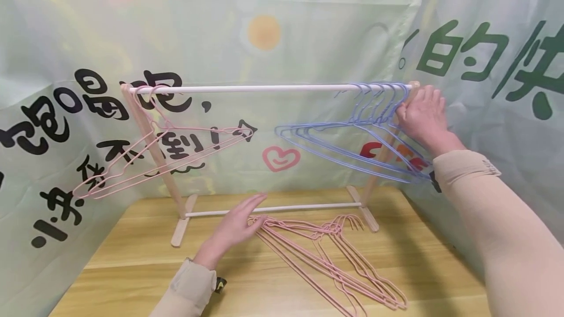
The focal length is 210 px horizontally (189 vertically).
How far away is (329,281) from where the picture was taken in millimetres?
505

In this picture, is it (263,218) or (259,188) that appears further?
(259,188)

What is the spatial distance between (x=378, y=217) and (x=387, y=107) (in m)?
0.413

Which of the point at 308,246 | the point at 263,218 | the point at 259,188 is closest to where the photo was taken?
the point at 263,218

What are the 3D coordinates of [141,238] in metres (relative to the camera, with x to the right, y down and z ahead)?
(-0.408, 0.263, 0.615)

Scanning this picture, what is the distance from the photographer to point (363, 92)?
44.5 centimetres

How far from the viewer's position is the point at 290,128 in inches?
23.96

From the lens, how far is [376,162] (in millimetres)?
563

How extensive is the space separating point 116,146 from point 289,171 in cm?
53.1

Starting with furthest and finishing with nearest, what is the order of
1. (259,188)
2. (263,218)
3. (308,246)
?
1. (259,188)
2. (308,246)
3. (263,218)

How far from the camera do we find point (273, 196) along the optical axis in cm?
82.8

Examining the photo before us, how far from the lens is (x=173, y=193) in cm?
58.5

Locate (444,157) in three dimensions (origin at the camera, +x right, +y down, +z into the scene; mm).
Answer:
(288, -1, 357)

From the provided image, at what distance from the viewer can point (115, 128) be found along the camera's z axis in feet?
1.966

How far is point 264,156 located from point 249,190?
0.207m

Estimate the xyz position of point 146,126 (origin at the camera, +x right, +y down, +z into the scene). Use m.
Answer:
(-0.294, -0.079, 0.460)

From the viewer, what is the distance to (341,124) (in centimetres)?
52.0

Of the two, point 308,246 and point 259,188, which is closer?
point 308,246

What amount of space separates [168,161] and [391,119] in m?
0.626

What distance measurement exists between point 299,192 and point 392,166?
36.4 cm

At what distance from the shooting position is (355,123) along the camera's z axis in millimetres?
484

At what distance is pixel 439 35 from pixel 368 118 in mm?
248
